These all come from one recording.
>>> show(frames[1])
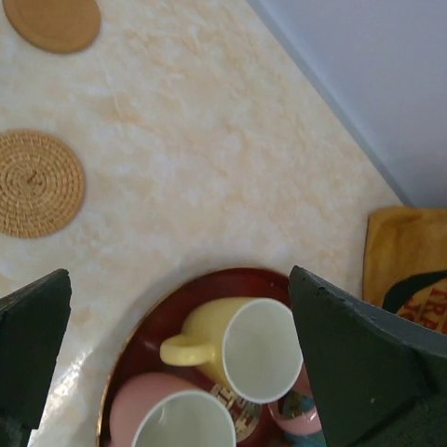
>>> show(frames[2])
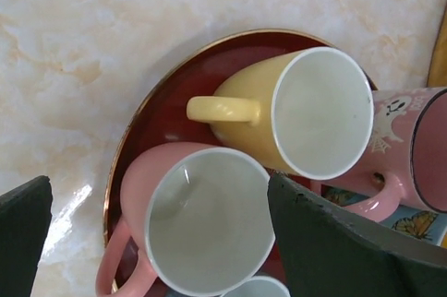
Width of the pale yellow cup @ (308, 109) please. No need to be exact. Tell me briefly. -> My estimate is 0.07m.
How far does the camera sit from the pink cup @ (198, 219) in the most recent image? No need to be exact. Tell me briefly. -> Roughly 0.27m.
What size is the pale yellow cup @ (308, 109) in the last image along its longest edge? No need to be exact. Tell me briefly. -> It's about 0.11m long.
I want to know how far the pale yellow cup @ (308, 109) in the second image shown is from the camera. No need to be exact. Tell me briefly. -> The camera is 0.27m from the pale yellow cup @ (308, 109) in the second image shown.
